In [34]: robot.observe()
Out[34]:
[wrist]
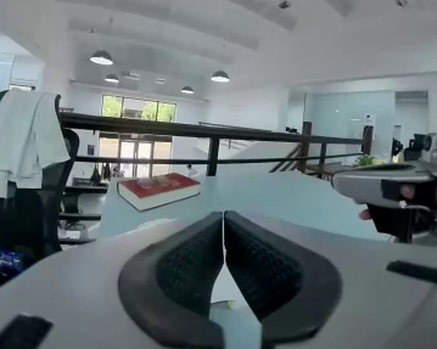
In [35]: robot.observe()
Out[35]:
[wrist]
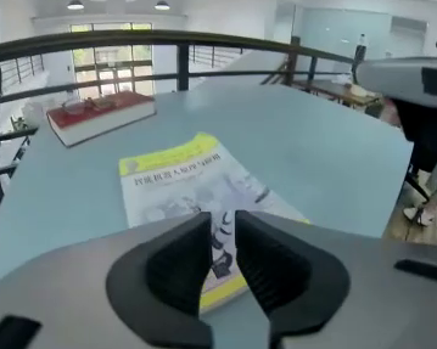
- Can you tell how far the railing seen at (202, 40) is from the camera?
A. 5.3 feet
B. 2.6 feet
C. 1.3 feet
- B. 2.6 feet
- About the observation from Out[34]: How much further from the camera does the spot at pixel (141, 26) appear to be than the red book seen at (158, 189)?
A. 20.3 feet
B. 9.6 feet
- B. 9.6 feet
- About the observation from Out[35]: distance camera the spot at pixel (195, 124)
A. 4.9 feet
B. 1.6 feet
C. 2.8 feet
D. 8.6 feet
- B. 1.6 feet
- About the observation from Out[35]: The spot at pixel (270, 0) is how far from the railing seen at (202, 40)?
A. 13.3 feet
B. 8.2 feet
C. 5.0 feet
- A. 13.3 feet
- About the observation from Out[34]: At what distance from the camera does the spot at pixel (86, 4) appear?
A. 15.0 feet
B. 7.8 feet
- B. 7.8 feet
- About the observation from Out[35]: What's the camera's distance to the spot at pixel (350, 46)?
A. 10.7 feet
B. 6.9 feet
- A. 10.7 feet
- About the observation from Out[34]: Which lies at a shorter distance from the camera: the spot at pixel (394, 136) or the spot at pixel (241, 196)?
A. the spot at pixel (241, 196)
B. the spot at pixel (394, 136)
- A. the spot at pixel (241, 196)
